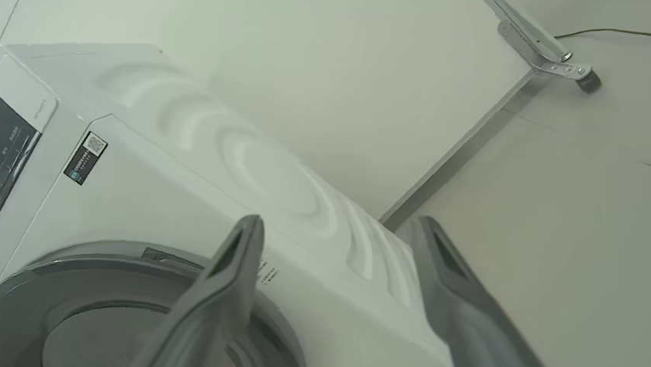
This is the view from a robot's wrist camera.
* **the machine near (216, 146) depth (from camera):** 595mm
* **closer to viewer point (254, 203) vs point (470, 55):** point (254, 203)
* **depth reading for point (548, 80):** 1089mm
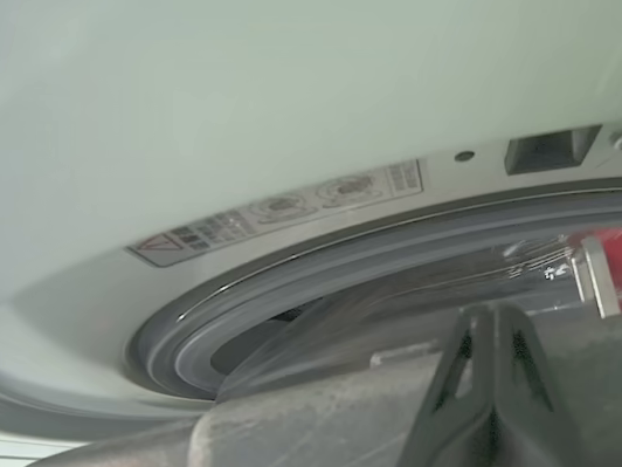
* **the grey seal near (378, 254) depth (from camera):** 176mm
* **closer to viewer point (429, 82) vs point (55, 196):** point (429, 82)
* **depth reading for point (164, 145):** 96mm
